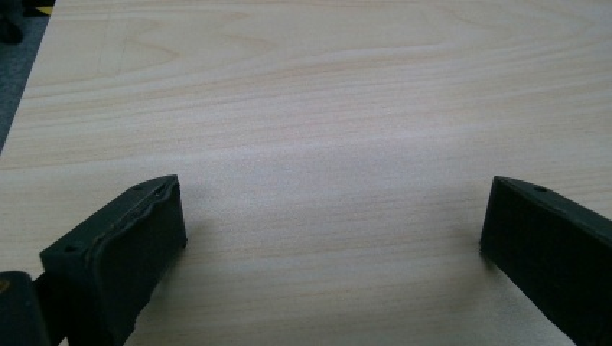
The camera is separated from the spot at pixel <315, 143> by 0.115 metres.
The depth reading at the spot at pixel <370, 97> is 0.124 metres.
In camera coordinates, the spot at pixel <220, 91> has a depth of 0.126 metres.
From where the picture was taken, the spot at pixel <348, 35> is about 0.139 metres away.
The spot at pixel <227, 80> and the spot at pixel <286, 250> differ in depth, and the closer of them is the spot at pixel <286, 250>.
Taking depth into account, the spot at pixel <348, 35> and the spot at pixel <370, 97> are 0.036 metres apart.
